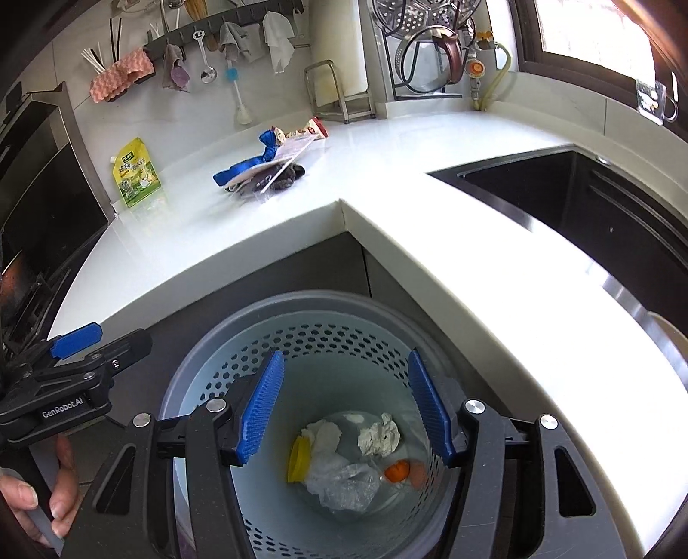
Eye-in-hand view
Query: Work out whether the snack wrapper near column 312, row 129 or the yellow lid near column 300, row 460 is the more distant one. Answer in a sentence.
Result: Between the yellow lid near column 300, row 460 and the snack wrapper near column 312, row 129, the one that lies farther from the camera is the snack wrapper.
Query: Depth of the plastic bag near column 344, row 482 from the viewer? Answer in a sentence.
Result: Measured from the camera, the plastic bag near column 344, row 482 is 29.3 cm away.
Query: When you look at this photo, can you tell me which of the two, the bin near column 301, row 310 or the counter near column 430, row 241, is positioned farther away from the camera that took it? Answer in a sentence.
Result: Between the bin near column 301, row 310 and the counter near column 430, row 241, the more distant from the lens is the bin.
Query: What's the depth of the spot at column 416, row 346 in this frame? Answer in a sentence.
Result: Looking through the camera, the spot at column 416, row 346 is about 19.7 cm away.
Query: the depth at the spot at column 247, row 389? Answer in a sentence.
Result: The spot at column 247, row 389 sits 8.5 cm from the camera.
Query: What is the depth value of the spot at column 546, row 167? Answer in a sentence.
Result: The spot at column 546, row 167 lies at roughly 28.9 cm from the camera.
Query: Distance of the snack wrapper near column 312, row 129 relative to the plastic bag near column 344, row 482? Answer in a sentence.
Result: Measured in 3D, the distance from the plastic bag near column 344, row 482 to the snack wrapper near column 312, row 129 is 57.6 cm.
